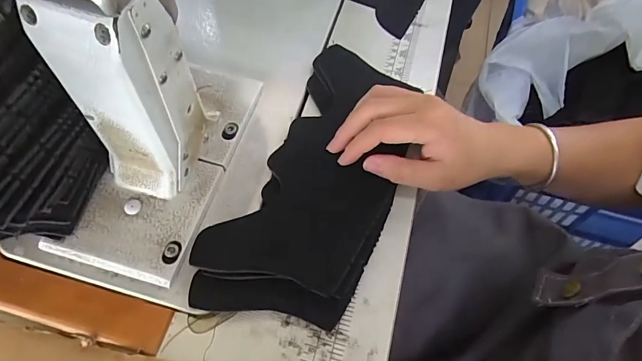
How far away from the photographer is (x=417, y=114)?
27.7cm

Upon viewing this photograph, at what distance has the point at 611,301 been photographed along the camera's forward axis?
0.789 ft

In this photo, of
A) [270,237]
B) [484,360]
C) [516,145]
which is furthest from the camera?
[484,360]

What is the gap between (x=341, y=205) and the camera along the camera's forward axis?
0.292m

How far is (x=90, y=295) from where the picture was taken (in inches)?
10.65

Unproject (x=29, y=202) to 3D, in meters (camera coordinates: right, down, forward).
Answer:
(-0.177, 0.013, 0.232)

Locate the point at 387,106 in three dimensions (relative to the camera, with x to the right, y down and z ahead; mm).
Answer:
(50, -56, 286)

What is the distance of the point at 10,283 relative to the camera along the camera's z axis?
0.270 metres

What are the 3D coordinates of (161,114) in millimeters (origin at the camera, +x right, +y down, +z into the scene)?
(-100, -41, 239)

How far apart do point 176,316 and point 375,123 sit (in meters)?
0.199

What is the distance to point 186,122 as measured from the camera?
10.80 inches

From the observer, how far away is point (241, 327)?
264 mm

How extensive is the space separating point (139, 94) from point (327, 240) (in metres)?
0.155

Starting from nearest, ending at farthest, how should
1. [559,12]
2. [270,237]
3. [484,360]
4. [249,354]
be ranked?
[249,354] < [270,237] < [484,360] < [559,12]

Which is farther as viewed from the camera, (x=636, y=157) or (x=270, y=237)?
(x=636, y=157)

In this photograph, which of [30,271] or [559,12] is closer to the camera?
[30,271]

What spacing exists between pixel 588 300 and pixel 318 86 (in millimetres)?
268

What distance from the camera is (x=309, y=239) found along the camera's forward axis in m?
0.279

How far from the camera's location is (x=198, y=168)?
12.21 inches

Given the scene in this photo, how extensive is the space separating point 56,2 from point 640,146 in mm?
433

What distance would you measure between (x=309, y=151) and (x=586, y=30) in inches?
19.90

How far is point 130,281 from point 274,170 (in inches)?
5.20
